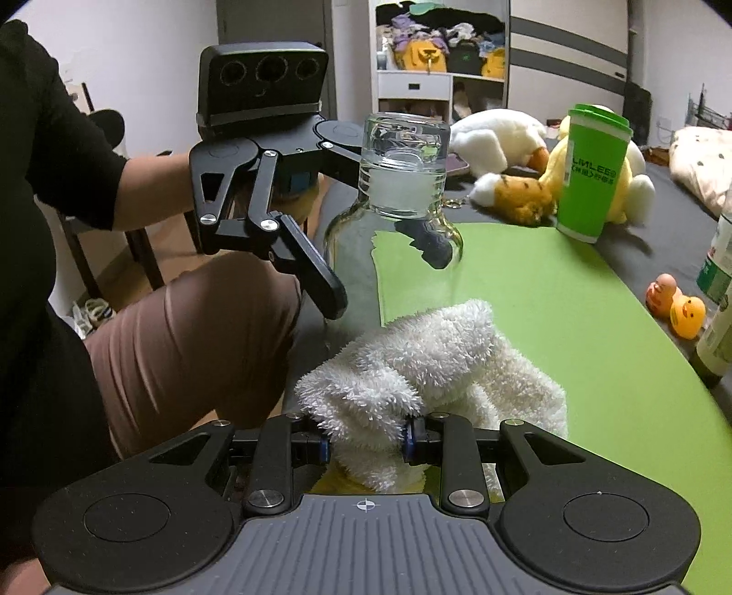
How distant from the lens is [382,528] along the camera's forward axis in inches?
1.91

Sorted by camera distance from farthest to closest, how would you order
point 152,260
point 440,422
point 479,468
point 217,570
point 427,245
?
1. point 152,260
2. point 427,245
3. point 440,422
4. point 479,468
5. point 217,570

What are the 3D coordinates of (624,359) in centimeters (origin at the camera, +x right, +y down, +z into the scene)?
(21.0, 3.5, 21.7)

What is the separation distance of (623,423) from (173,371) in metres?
0.394

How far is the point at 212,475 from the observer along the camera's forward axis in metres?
0.068

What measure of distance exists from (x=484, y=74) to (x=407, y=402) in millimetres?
2506

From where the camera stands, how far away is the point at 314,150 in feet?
0.607

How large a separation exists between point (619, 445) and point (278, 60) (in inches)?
12.96

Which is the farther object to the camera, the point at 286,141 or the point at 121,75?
the point at 121,75

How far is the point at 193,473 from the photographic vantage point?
2.42 inches

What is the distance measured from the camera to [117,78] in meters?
1.013

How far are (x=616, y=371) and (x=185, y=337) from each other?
385 millimetres

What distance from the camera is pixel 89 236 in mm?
1047

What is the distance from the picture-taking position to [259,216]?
0.142 metres

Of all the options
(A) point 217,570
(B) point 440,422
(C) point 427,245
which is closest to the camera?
(A) point 217,570

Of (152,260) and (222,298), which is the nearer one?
(222,298)

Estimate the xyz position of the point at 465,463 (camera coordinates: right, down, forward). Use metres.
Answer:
(0.023, 0.034, 0.072)

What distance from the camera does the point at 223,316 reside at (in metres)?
0.313

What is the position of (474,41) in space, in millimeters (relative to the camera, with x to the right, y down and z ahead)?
(732, -1854, 1658)

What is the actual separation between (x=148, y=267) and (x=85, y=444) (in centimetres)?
92.4

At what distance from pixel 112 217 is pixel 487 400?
41.2 cm

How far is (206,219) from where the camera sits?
134 millimetres

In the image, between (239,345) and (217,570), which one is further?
(239,345)
